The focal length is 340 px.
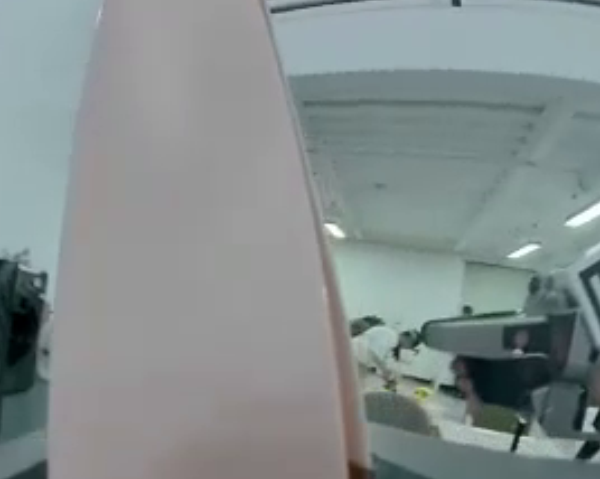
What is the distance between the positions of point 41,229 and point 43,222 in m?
0.07

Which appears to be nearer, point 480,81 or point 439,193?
point 480,81

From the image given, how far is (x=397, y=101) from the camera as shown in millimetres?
2640

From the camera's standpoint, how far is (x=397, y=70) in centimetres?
188.6

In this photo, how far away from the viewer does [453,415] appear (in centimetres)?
456.3

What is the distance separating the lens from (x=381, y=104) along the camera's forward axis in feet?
8.88

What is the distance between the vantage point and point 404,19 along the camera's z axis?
6.252ft

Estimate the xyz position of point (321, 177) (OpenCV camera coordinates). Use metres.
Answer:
(0.287, -0.791, 4.402)

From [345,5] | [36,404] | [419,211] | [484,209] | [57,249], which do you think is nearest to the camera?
[36,404]

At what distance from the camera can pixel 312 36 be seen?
6.754 feet

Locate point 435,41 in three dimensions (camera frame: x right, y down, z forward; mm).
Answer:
(833, -1129, 1839)

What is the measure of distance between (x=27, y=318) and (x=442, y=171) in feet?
13.22

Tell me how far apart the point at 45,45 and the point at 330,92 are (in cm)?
256.9

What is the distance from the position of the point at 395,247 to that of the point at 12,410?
269.47 inches

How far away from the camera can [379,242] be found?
7185 millimetres

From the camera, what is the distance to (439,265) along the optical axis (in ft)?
22.48

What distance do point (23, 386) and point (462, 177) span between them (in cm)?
448.5

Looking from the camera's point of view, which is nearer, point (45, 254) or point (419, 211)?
point (45, 254)

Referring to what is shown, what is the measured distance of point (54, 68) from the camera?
93.54 inches

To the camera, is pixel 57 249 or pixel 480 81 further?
pixel 57 249

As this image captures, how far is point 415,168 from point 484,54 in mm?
2007

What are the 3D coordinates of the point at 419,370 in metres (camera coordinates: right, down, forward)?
(2.427, 2.524, 6.521)

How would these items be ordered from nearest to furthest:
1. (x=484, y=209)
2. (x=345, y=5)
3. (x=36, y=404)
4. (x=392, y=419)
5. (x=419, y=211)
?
(x=392, y=419), (x=36, y=404), (x=345, y=5), (x=484, y=209), (x=419, y=211)
